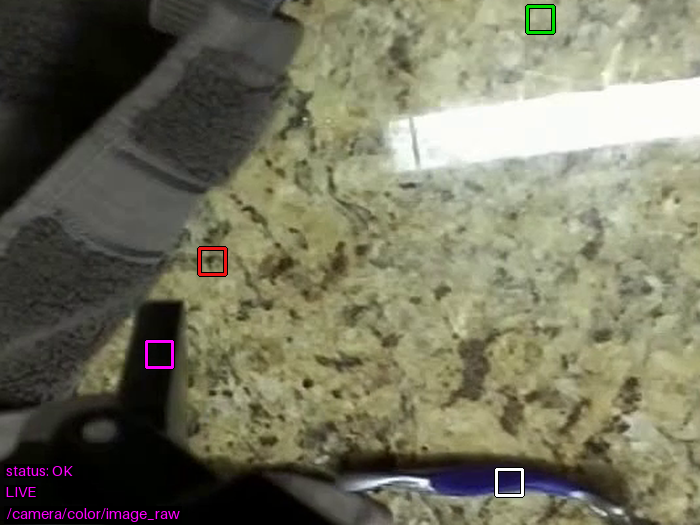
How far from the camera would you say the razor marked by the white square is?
I'd estimate 0.409m.
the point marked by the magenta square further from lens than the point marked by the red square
No.
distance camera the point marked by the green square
0.332m or so.
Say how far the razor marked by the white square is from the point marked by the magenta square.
I get 0.300m.
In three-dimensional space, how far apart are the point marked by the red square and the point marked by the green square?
I'd say 0.148m.
